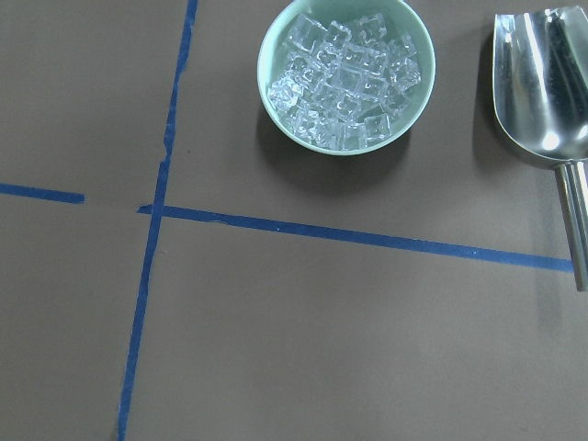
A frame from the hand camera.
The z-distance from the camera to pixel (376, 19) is 347 mm.
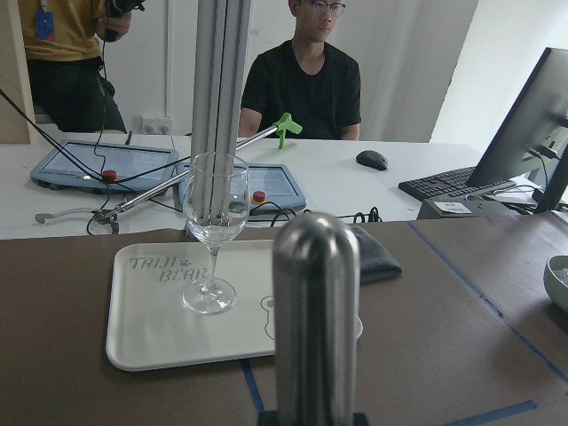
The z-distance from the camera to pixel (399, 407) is 449 mm.
